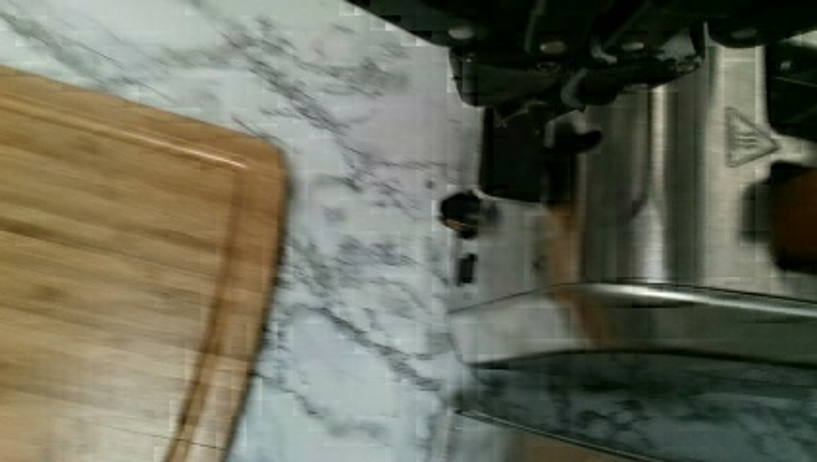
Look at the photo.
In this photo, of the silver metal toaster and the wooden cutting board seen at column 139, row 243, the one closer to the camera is the silver metal toaster.
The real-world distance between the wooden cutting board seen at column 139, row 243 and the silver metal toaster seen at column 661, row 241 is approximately 25.9 centimetres.
